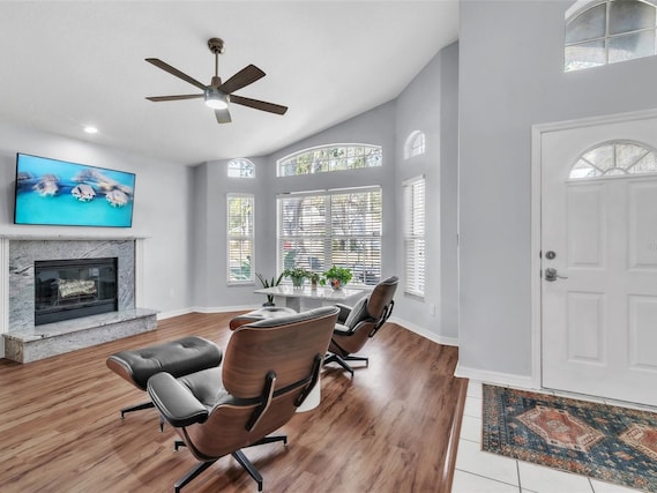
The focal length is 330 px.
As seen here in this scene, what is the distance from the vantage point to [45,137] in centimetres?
409

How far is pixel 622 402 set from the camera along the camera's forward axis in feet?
8.50

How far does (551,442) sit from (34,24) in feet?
15.3

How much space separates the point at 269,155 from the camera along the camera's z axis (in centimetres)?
643

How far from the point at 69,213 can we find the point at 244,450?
13.3 feet

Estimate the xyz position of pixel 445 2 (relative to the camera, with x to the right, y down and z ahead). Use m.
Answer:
(1.14, -2.40, 3.29)

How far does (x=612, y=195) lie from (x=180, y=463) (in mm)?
3556

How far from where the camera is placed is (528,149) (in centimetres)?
286

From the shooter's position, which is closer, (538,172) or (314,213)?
(538,172)

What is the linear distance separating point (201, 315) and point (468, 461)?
492 cm

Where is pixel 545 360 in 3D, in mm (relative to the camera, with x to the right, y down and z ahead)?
(1804, 952, 2819)

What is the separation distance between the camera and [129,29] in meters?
2.69

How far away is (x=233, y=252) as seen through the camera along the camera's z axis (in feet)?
20.6

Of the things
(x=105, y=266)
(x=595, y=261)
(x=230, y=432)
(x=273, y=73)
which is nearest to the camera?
(x=230, y=432)

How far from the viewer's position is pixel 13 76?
2.99 meters

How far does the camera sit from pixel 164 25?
2722 millimetres

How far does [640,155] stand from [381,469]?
9.61 ft

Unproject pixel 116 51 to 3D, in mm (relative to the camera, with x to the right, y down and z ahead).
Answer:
(-1891, -1734, 2888)

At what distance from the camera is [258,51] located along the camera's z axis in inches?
128

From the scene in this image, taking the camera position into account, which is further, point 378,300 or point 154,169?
point 154,169

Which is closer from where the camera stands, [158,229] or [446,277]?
[446,277]

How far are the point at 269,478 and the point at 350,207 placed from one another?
4486mm

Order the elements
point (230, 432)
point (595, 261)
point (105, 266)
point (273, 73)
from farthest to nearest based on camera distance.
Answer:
point (105, 266), point (273, 73), point (595, 261), point (230, 432)
